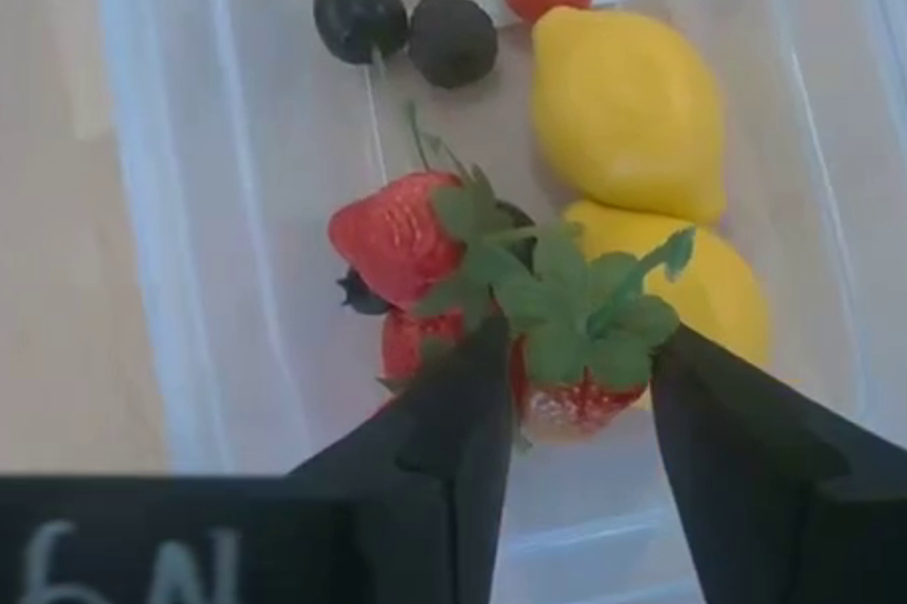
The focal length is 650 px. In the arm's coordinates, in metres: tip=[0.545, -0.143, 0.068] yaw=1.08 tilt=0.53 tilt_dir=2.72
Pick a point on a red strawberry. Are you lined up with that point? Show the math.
Red strawberry: at (573, 395)
Where the gripper would land: (580, 362)
Offset right in the image ~ -0.002 m
Offset up in the image ~ -0.005 m
Image right, in the arm's axes = (cos(yaw), sin(yaw)) = (cos(1.08), sin(1.08)) = (0.471, 0.882)
Image up, in the arm's axes = (-sin(yaw), cos(yaw)) = (-0.882, 0.471)
Move = offset right * image right + offset up * image up = -0.002 * (0.471, 0.882) + (-0.005) * (-0.882, 0.471) = (0.003, -0.004) m
Goal = tip + move = (0.545, -0.143) + (0.003, -0.004) = (0.548, -0.147) m
Distance to move = sqrt(0.003**2 + (-0.004)**2) = 0.005 m
Lined up (within 0.02 m)? 0.005 < 0.02, so yes
